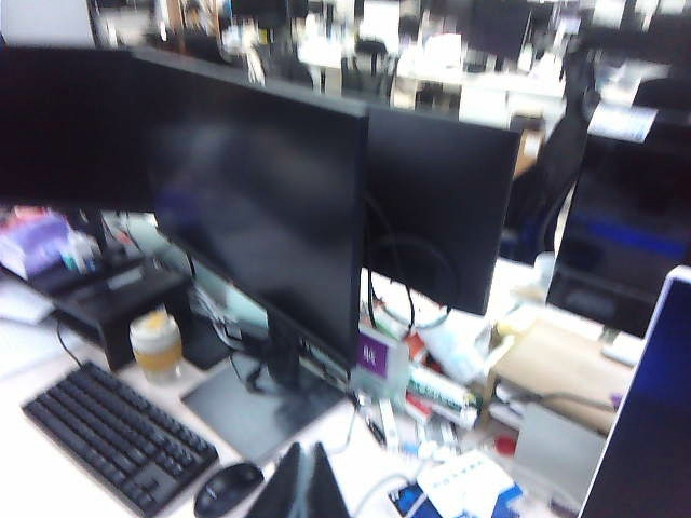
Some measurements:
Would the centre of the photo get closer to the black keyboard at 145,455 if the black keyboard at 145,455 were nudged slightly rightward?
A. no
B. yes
B. yes
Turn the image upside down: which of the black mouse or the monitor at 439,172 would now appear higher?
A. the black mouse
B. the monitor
A. the black mouse
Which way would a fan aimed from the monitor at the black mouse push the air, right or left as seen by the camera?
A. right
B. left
B. left
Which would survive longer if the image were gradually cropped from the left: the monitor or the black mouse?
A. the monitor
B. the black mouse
A. the monitor
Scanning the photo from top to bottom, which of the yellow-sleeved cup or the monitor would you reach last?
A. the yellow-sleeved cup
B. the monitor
A. the yellow-sleeved cup
